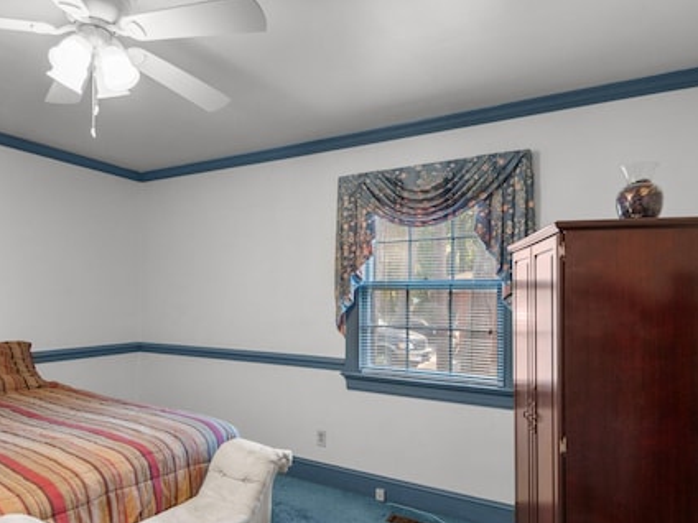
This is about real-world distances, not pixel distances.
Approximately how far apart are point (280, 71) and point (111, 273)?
8.53 feet

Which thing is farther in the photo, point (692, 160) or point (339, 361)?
point (339, 361)

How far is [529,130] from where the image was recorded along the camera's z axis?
304cm

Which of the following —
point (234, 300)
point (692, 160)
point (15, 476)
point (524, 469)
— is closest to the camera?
point (15, 476)

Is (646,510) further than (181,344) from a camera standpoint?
No

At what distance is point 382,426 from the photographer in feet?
10.8

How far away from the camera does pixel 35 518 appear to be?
1.42 meters

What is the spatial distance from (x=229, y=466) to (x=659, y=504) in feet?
5.43

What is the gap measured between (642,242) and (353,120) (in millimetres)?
1958

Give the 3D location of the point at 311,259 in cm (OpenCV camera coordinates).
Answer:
(-29, -1, 361)

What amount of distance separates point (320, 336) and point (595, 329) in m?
2.07

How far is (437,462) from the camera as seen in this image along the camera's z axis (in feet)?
10.2

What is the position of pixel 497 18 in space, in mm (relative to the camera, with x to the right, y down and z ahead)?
(590, -984, 2147)

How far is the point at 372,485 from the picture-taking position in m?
3.24

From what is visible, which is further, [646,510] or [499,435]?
[499,435]

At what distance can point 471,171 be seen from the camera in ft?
10.1

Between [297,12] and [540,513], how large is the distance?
88.7 inches

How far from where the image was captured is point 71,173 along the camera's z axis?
12.4 feet

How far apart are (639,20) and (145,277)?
395cm

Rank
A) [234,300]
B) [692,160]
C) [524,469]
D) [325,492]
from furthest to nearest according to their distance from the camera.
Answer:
[234,300] > [325,492] > [692,160] > [524,469]

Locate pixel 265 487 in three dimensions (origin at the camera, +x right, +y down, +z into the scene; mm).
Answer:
(-379, 1027, 2087)

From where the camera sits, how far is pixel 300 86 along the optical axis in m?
2.72

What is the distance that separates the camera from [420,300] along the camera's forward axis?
3291 millimetres
